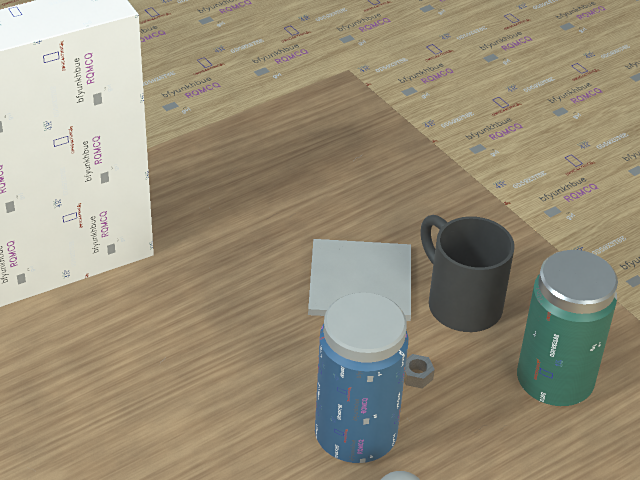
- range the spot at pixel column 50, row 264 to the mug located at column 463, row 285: 37 centimeters.
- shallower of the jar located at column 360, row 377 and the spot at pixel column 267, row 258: The jar located at column 360, row 377.
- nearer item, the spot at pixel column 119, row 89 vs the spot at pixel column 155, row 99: The spot at pixel column 119, row 89.
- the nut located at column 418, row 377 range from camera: 121 centimeters.
